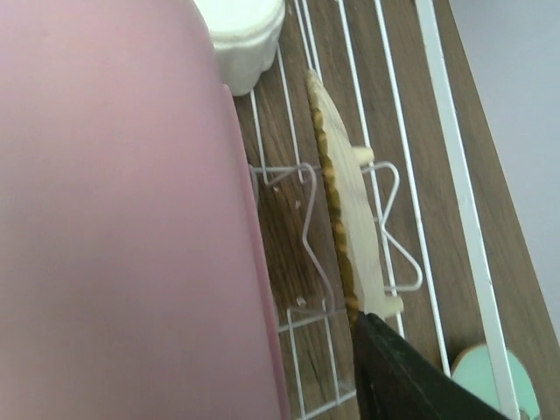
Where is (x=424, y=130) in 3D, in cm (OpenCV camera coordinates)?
(17.1, -9.2, 39.6)

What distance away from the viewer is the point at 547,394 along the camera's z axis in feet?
1.464

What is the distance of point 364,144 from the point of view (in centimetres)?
33.8

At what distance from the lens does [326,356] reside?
0.898 ft

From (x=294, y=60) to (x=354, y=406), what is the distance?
11.87 inches

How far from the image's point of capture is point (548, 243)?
1.529 ft

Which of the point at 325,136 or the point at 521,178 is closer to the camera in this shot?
the point at 325,136

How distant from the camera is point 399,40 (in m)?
0.400

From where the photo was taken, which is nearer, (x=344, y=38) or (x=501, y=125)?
(x=344, y=38)

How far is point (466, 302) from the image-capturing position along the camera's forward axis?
15.21 inches

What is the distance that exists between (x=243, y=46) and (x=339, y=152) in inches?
4.67

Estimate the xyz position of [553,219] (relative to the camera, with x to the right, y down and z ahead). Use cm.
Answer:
(37.0, 1.2, 45.4)

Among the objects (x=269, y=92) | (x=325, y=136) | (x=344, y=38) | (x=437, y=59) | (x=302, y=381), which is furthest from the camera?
(x=344, y=38)

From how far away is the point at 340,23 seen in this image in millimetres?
349

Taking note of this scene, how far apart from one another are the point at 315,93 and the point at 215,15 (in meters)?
0.105

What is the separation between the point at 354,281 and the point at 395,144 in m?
0.290

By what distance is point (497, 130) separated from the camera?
478 millimetres
